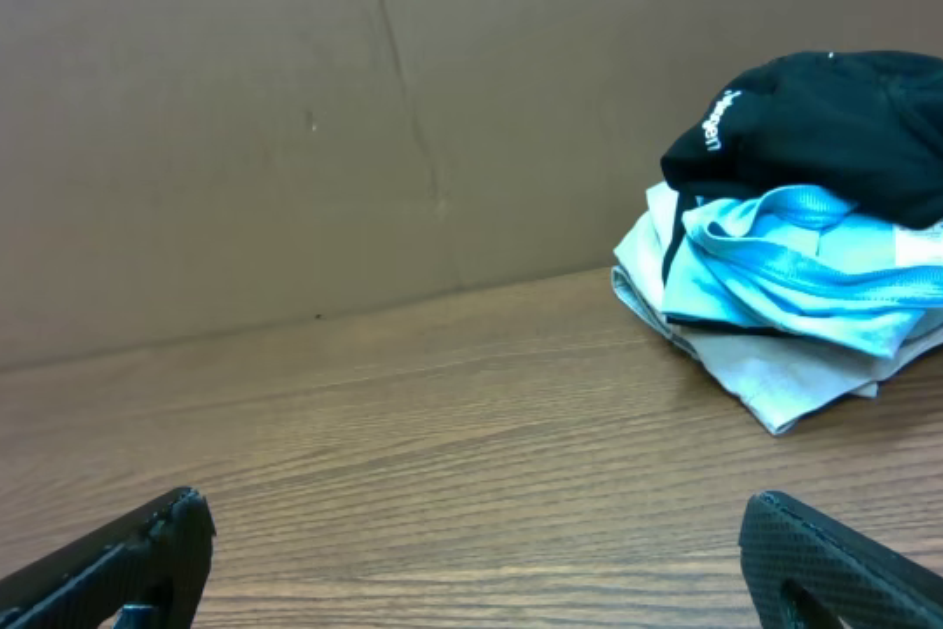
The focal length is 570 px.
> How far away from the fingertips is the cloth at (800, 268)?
Around 30 centimetres to the cloth at (800, 268).
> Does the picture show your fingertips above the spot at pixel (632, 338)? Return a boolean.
False.
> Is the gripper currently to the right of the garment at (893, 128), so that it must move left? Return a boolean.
False
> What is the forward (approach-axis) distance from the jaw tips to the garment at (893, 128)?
It's 25 centimetres.
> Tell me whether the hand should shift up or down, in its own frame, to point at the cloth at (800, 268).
To aim directly at the cloth at (800, 268), the end effector must shift, in its own frame, down.
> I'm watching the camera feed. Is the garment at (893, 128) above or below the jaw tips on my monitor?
In the image, the garment at (893, 128) is above the jaw tips.
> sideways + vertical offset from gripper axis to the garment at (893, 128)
Move 22 centimetres to the right and 4 centimetres up.
